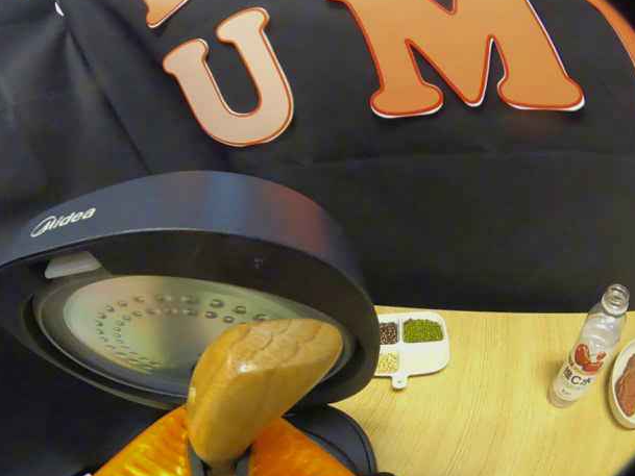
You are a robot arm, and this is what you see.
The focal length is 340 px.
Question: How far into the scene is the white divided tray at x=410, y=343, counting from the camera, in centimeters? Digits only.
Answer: 51.2

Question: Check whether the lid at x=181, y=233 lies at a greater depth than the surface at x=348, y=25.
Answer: No.

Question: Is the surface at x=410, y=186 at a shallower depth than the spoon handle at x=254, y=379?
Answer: No.

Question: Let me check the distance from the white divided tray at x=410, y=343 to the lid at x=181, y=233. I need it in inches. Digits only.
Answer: 19.9

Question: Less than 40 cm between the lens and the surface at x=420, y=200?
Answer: No.

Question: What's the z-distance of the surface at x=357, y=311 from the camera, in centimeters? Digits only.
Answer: 12.0

